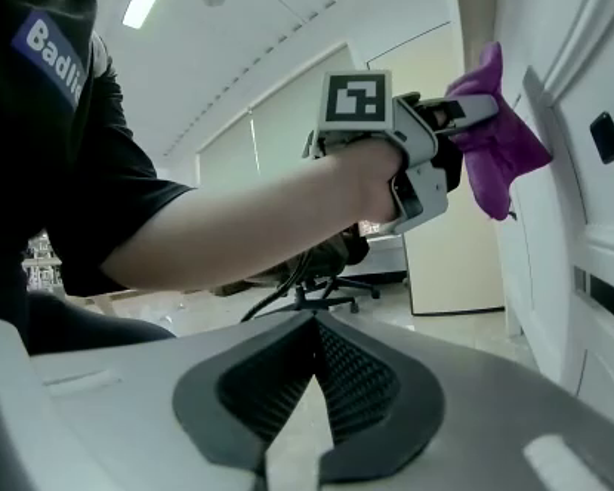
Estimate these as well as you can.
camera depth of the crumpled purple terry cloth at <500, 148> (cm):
17.4
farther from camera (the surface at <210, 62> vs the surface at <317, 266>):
surface at <210, 62>
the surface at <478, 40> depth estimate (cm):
17.8
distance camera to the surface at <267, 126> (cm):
282.8
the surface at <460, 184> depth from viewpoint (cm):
98.0
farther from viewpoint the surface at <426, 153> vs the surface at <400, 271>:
surface at <400, 271>
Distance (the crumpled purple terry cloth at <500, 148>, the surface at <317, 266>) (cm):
103.9
